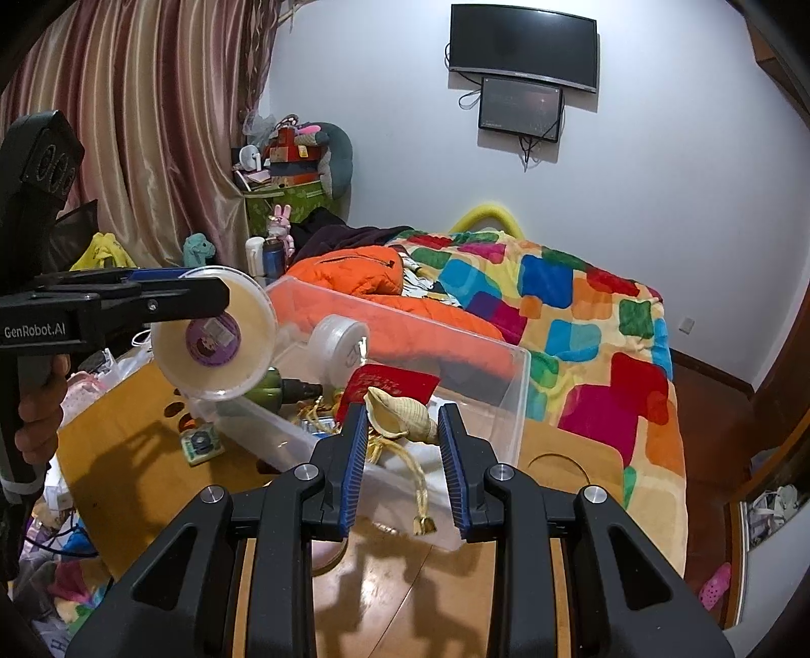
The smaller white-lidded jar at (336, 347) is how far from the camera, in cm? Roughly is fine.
Roughly 25 centimeters
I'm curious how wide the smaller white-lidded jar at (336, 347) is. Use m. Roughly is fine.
Roughly 0.05 meters
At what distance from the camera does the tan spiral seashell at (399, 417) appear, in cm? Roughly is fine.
Roughly 12 centimeters
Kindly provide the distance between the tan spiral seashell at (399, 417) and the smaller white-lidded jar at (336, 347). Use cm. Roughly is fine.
Roughly 14 centimeters
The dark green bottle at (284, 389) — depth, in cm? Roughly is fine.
Roughly 25 centimeters
